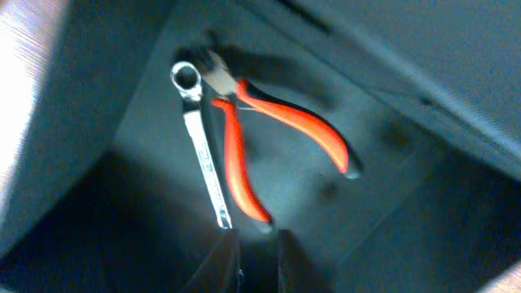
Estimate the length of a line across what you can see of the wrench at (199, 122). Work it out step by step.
Real size ~ 10.2 cm
Endpoints: (180, 61), (226, 203)
Size in the image = sqrt((226 - 180)**2 + (203 - 61)**2) = 149 px
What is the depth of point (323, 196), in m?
0.19
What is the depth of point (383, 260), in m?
0.17
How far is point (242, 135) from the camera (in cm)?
17.6
